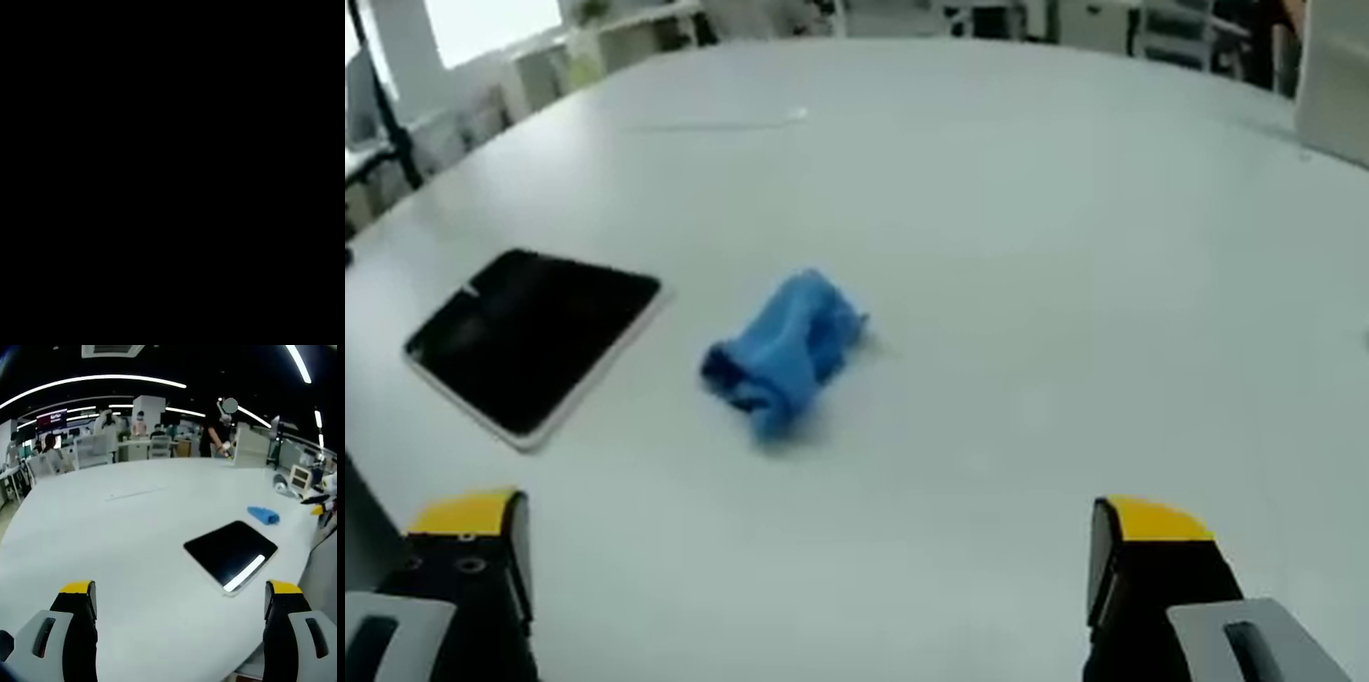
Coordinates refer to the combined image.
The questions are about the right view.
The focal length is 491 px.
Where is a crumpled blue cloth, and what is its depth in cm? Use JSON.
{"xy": [785, 346], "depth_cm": 25.1}
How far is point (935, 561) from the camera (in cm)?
17.5
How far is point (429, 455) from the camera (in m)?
0.250
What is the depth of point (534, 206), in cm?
54.1
